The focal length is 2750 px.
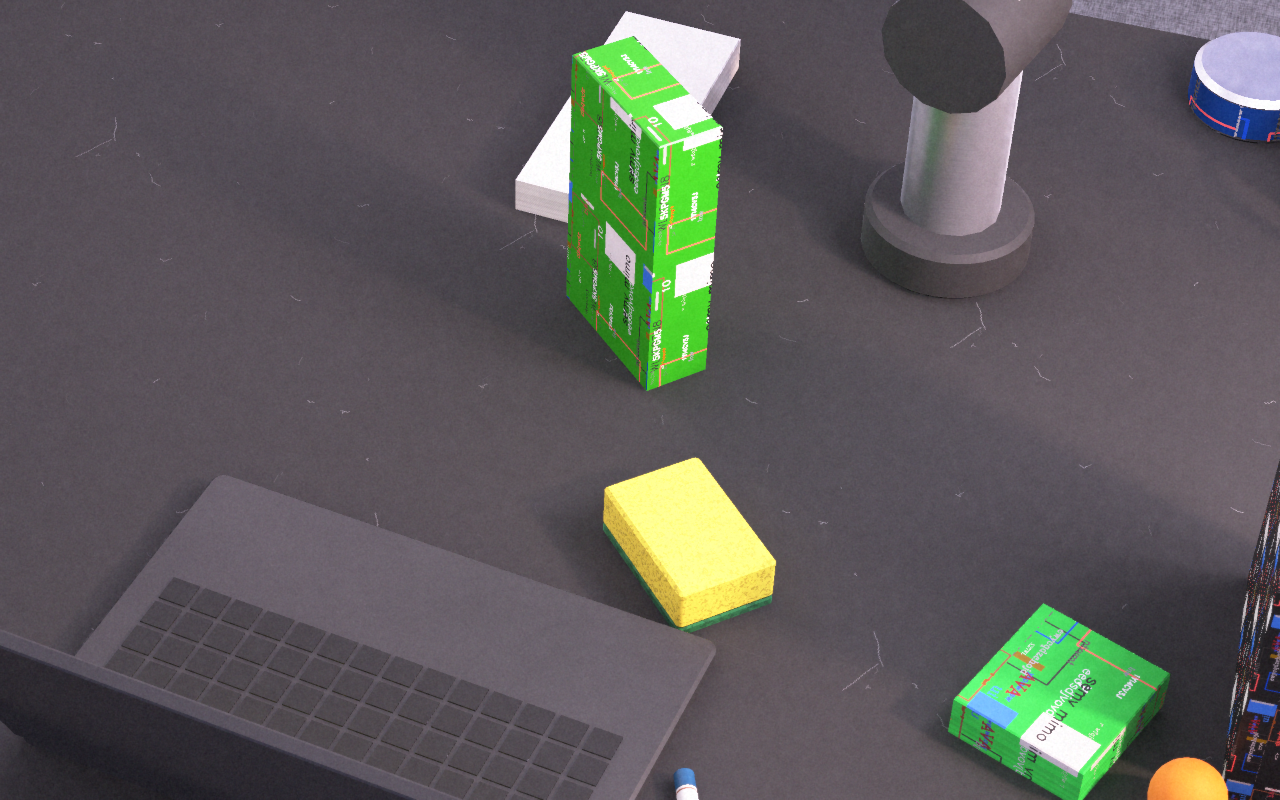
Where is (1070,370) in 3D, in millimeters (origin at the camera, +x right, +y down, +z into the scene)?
(257, -18, 1640)

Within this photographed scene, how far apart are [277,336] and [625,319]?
0.689ft

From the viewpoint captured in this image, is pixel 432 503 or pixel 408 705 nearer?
pixel 408 705

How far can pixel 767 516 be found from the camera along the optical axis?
1.54 meters

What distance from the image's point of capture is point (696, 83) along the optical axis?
1.79 meters

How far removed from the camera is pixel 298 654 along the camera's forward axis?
143.6 centimetres

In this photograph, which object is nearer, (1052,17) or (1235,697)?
(1235,697)

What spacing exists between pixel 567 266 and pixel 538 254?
50mm

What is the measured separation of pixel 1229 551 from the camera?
1534 mm

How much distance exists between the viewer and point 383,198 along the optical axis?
5.692 feet

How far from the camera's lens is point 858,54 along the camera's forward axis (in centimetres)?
186.7

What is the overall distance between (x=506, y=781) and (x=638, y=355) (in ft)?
1.05

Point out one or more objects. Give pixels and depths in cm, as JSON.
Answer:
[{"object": "box", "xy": [641, 210], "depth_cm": 153.6}]

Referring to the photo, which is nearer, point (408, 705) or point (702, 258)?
point (408, 705)

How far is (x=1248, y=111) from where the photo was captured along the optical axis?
1.79 meters

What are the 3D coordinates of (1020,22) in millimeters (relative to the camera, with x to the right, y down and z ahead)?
(216, -215, 1563)

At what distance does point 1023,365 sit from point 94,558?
0.56 metres

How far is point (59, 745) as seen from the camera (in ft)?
4.51
